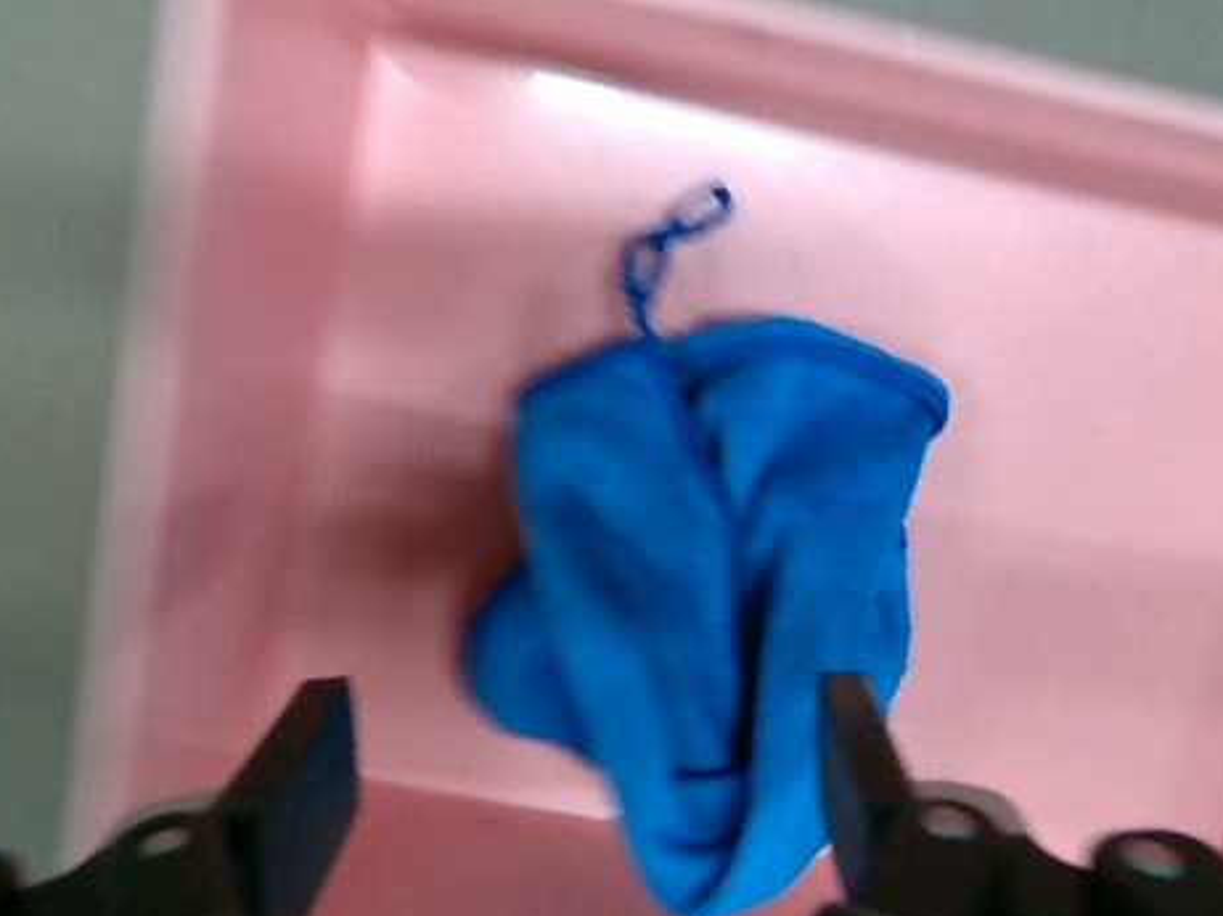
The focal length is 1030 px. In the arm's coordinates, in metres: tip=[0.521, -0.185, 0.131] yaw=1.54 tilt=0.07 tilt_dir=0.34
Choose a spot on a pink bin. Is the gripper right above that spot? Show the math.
Pink bin: at (247, 229)
Where the gripper would land: (596, 514)
Offset right in the picture ≈ -0.069 m
Offset up in the picture ≈ 0.074 m
Picture right, in the arm's axes = (cos(yaw), sin(yaw)) = (cos(1.54), sin(1.54)) = (0.031, 1.000)
Picture up, in the arm's axes = (-sin(yaw), cos(yaw)) = (-1.000, 0.031)
Move = offset right × picture right + offset up × picture up = -0.069 × (0.031, 1.000) + 0.074 × (-1.000, 0.031) = (-0.076, -0.067) m
Goal = tip + move = (0.521, -0.185) + (-0.076, -0.067) = (0.445, -0.252) m
Distance to move = √((-0.076)² + (-0.067)²) = 0.101 m
Lined up (within 0.02 m)? 0.101 ≥ 0.02, so no
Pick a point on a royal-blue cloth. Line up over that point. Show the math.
Royal-blue cloth: at (726, 578)
Where the gripper would land: (596, 514)
Offset right in the picture ≈ 0.032 m
Offset up in the picture ≈ -0.015 m
Picture right, in the arm's axes = (cos(yaw), sin(yaw)) = (cos(1.54), sin(1.54)) = (0.031, 1.000)
Picture up, in the arm's axes = (-sin(yaw), cos(yaw)) = (-1.000, 0.031)
Move = offset right × picture right + offset up × picture up = 0.032 × (0.031, 1.000) + (-0.015) × (-1.000, 0.031) = (0.016, 0.032) m
Goal = tip + move = (0.521, -0.185) + (0.016, 0.032) = (0.537, -0.153) m
Distance to move = √(0.016² + 0.032²) = 0.036 m
Already lined up (within 0.02 m)? 0.036 ≥ 0.02, so no
